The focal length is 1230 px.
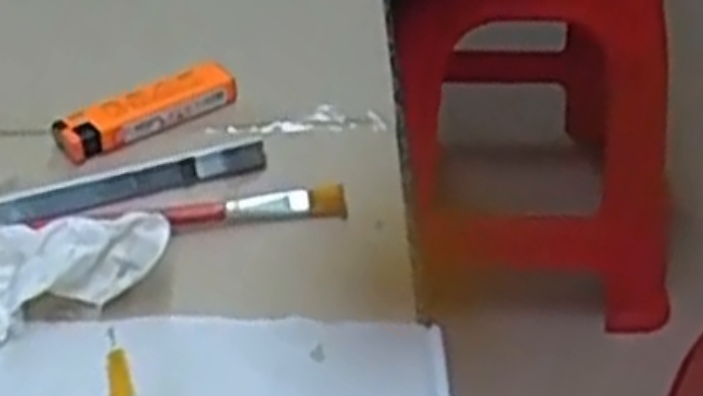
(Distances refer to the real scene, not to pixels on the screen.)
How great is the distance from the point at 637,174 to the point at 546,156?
291 mm

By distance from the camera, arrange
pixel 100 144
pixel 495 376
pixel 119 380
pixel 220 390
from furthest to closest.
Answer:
pixel 495 376 → pixel 100 144 → pixel 220 390 → pixel 119 380

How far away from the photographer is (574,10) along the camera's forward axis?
1.296m

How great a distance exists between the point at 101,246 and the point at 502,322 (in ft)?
3.361

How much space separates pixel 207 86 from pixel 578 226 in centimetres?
98.7

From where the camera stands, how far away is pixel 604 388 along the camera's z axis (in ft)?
4.802

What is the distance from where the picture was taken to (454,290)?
4.671 ft

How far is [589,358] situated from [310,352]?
3.499 feet

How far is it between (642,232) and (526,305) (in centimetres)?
18.3

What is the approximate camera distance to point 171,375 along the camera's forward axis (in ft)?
1.387

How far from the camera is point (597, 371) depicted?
4.777 ft

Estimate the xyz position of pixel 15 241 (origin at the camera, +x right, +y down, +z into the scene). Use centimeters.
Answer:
(-12.6, 1.6, 47.2)

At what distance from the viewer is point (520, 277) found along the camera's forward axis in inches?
55.12

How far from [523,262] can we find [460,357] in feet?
0.444

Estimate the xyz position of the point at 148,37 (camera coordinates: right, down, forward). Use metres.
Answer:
(-0.127, -0.100, 0.772)

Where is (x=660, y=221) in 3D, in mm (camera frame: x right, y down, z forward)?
(378, 28, 1491)

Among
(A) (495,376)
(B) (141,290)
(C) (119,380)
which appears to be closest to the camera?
(C) (119,380)

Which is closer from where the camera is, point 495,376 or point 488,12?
point 488,12

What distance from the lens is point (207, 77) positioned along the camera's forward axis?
1.825 feet

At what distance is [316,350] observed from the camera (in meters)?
0.437

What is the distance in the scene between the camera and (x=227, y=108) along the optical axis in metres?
0.554

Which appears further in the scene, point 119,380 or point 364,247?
point 364,247

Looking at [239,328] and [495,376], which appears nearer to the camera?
[239,328]
